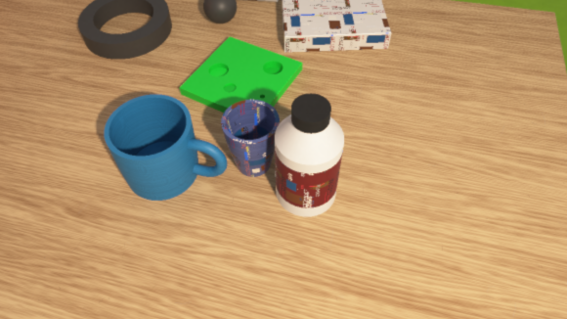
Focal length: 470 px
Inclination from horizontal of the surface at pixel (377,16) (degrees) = 0°
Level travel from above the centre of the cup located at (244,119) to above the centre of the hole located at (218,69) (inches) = 5.2in
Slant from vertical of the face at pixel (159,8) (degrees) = 90°
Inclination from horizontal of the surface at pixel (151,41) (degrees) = 90°
